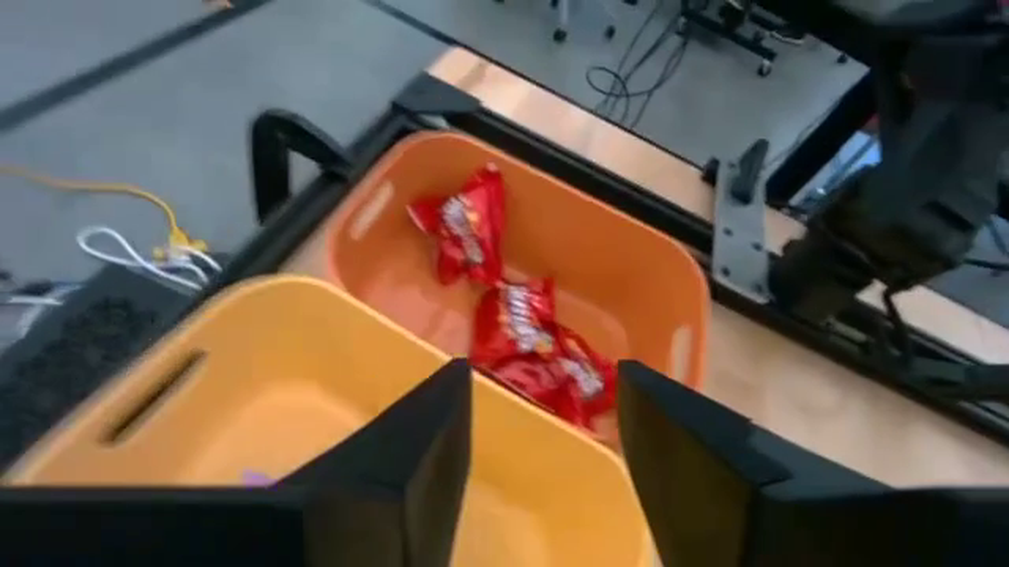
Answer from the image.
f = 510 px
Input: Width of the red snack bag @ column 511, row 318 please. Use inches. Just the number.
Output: 1.9
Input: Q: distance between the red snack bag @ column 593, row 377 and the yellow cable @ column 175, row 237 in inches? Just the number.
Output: 51.7
